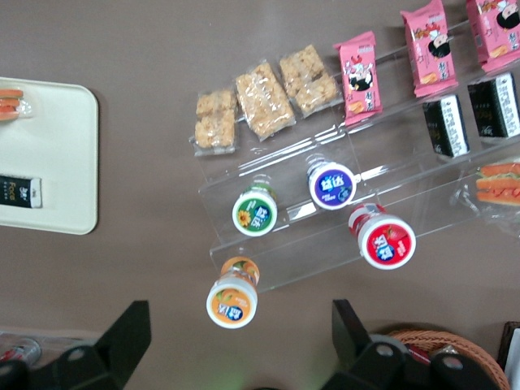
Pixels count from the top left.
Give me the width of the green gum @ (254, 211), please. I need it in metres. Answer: 0.059 m
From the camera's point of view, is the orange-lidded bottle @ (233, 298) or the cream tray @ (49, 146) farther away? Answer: the cream tray
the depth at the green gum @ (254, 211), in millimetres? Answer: 383 mm
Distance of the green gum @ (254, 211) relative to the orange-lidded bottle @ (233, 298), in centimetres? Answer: 10.5 cm
